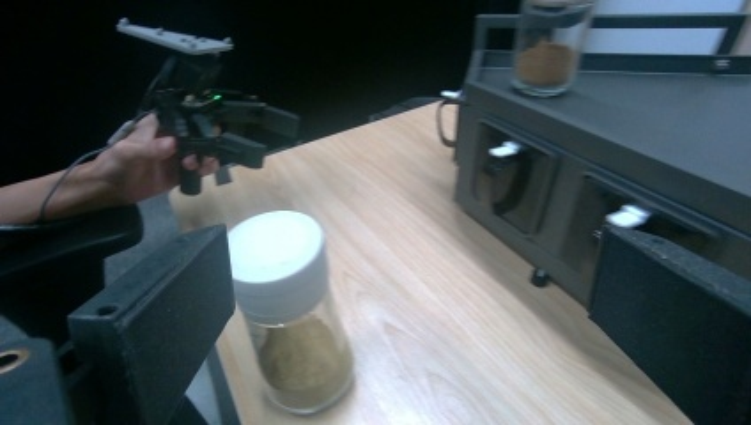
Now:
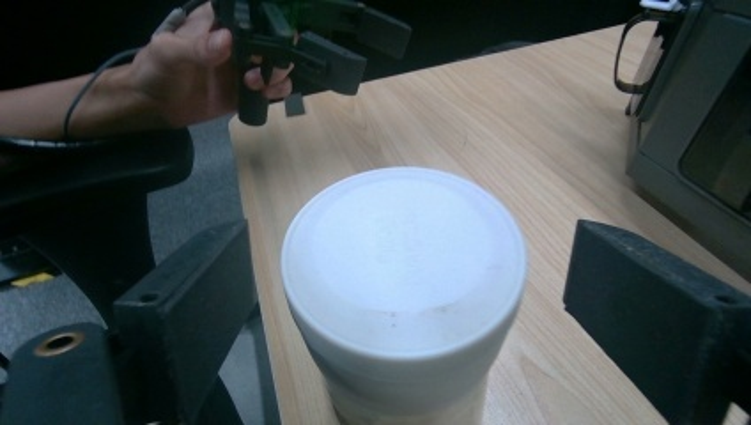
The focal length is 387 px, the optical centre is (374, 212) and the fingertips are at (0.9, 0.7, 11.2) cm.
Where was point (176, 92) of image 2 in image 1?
[130, 178]
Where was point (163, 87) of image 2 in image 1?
[122, 176]
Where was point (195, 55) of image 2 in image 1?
[148, 154]
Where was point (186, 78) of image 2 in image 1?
[140, 168]
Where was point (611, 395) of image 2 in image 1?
[437, 334]
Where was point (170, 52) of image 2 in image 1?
[130, 153]
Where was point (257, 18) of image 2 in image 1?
[190, 126]
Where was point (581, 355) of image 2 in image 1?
[422, 316]
